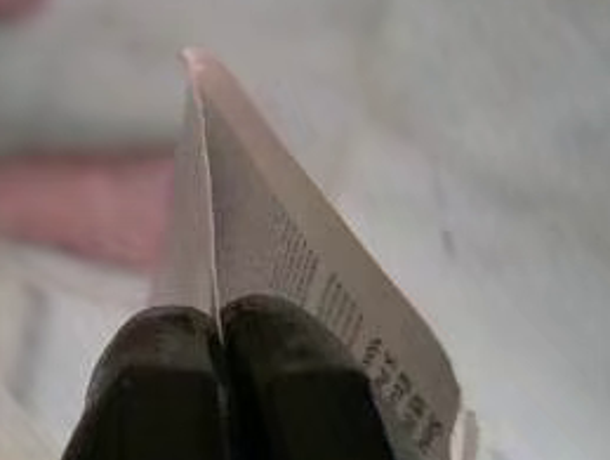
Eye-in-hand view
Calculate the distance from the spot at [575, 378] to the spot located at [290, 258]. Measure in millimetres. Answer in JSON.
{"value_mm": 532}
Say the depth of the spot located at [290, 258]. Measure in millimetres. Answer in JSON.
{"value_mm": 136}
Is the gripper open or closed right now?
It looks closed, with its two dark fingers pressed together around the edge of a thin printed item.
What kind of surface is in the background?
It's a blurry, pale greyish-white surface.
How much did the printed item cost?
I can't tell its price from this photo.
